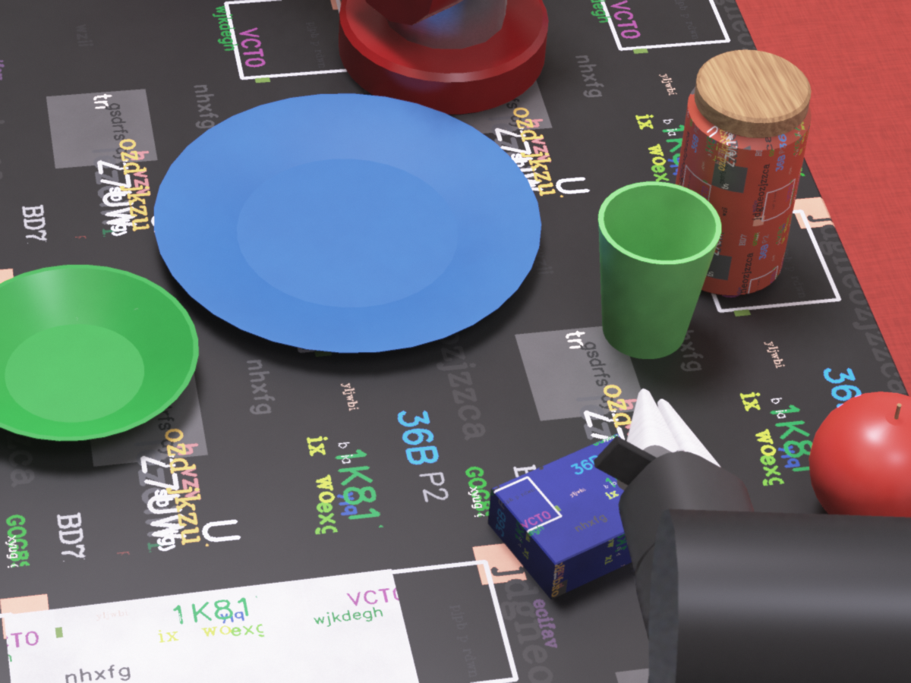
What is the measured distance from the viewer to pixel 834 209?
8.451 feet

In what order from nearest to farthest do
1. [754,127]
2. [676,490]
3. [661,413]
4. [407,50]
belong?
1. [676,490]
2. [661,413]
3. [754,127]
4. [407,50]

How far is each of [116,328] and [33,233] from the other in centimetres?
10.4

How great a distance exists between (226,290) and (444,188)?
0.170 m

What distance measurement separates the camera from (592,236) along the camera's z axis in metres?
1.620

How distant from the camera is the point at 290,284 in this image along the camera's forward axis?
156.8cm

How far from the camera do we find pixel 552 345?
1549mm

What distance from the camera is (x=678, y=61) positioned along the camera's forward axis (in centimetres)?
175.1

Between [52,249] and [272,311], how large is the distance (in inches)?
5.91

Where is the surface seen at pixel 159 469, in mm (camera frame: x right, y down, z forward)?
(-167, 72, 1460)

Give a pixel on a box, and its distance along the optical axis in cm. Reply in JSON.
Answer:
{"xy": [562, 521], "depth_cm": 140.8}

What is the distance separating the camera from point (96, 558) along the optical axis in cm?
141.0

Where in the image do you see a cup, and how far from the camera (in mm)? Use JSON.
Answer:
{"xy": [649, 287], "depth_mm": 1493}

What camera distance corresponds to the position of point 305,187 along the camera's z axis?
163.2 cm

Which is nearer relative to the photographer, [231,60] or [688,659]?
[688,659]

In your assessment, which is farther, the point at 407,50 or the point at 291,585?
the point at 407,50

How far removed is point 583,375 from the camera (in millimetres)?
1532

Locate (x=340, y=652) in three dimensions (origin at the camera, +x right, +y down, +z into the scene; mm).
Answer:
(-61, 165, 1373)

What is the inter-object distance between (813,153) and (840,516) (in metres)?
1.787
